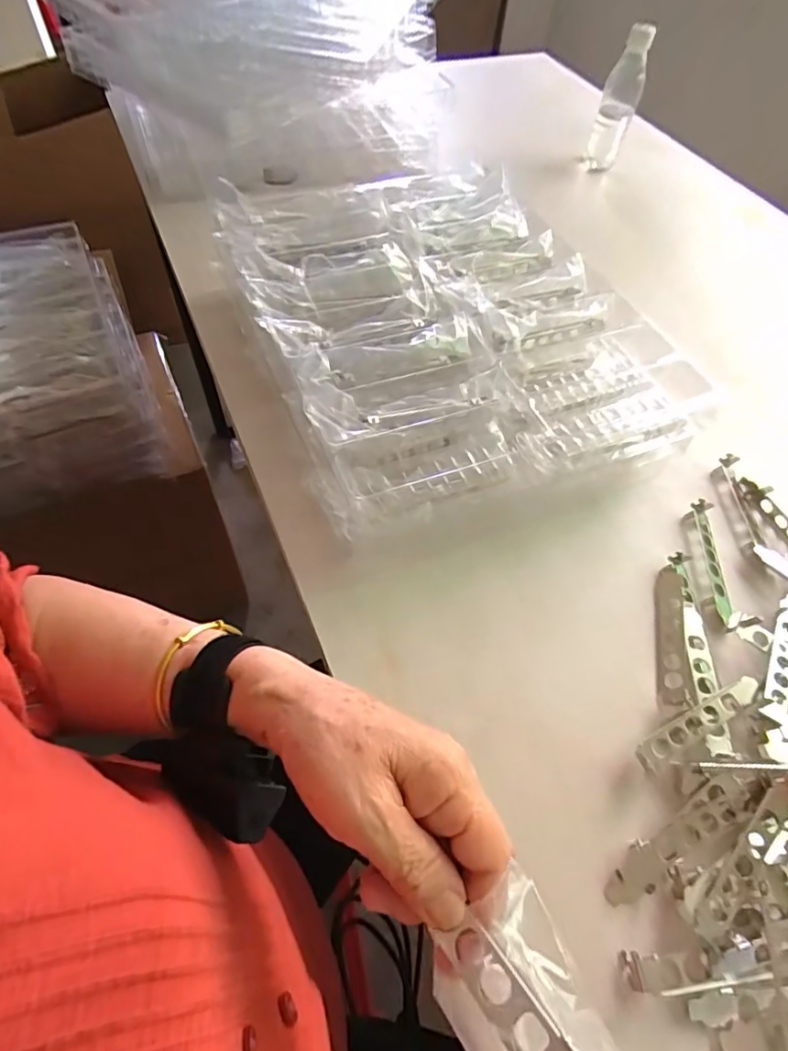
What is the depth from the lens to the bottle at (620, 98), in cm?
83.2
